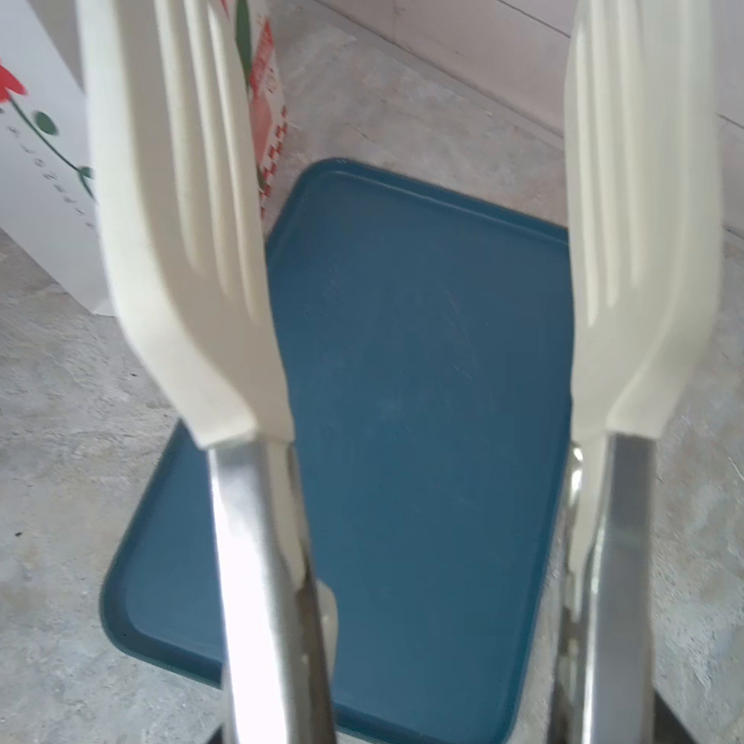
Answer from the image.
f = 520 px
In gripper-forward terms, how far away is the flat dark-blue tray at (421, 393) from the tips, in centimeters?
~27.9cm.
Please report the left/right offset of the flat dark-blue tray at (421, 393) from the gripper. (in centimeters)
Left 0.9cm.
